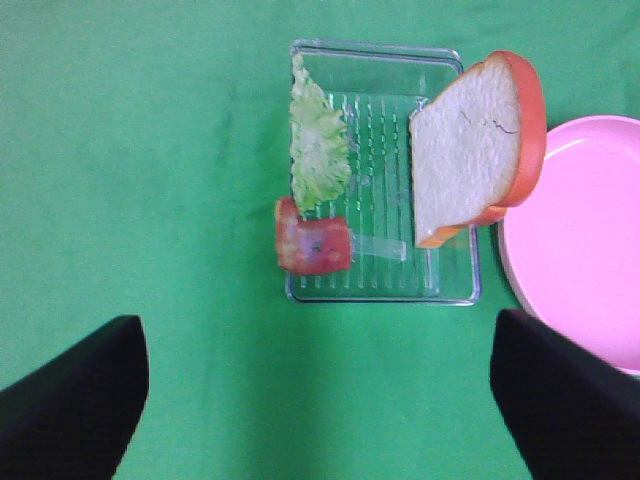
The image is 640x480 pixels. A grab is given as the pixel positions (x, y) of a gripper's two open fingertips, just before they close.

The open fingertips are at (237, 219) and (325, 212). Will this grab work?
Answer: Yes

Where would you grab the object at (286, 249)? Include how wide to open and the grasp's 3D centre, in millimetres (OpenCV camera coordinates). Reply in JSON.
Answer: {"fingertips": [[253, 216], [313, 219]], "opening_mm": 38, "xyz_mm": [-22, 0, 314]}

